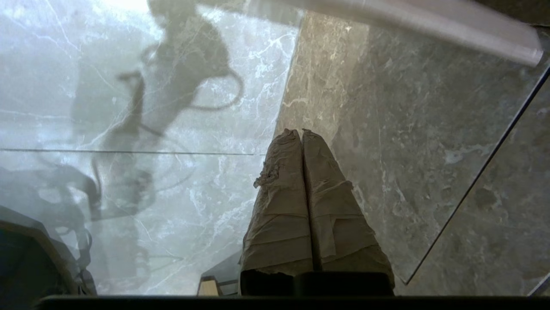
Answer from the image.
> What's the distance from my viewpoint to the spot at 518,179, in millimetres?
Around 242 mm.
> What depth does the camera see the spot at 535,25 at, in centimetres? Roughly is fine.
About 24 cm.
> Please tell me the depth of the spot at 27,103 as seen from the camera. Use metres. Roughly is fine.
Roughly 0.47 m.
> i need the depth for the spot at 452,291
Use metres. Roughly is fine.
About 0.29 m.
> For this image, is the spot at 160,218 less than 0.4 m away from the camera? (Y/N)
N
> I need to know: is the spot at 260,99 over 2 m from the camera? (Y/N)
N
